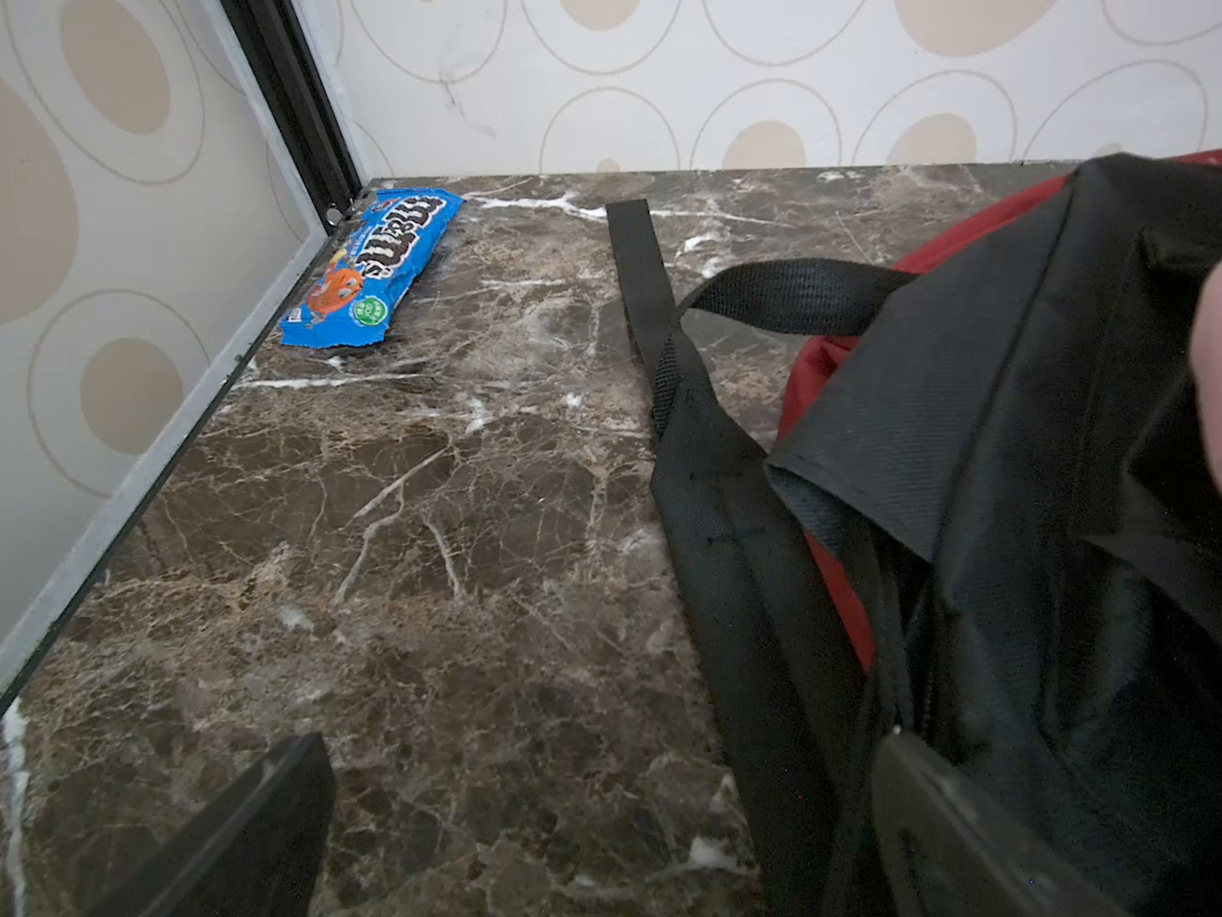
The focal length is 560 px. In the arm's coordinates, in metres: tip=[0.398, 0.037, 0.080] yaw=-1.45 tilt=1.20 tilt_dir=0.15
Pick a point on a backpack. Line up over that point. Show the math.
Backpack: at (980, 491)
Where the gripper would land: (620, 839)
Error right in the picture: about 0.091 m
Error up in the picture: about 0.056 m
Picture right, in the arm's axes = (cos(yaw), sin(yaw)) = (cos(-1.45), sin(-1.45)) = (0.121, -0.993)
Picture up, in the arm's axes = (-sin(yaw), cos(yaw)) = (0.993, 0.121)
Move = error right * picture right + error up * picture up = 0.091 * (0.121, -0.993) + 0.056 * (0.993, 0.121) = (0.067, -0.084) m
Target = tip + move = (0.398, 0.037) + (0.067, -0.084) = (0.465, -0.047) m
Length of the move = sqrt(0.067^2 + (-0.084)^2) = 0.107 m
Already lined up (within 0.02 m)? 0.107 >= 0.02, so no
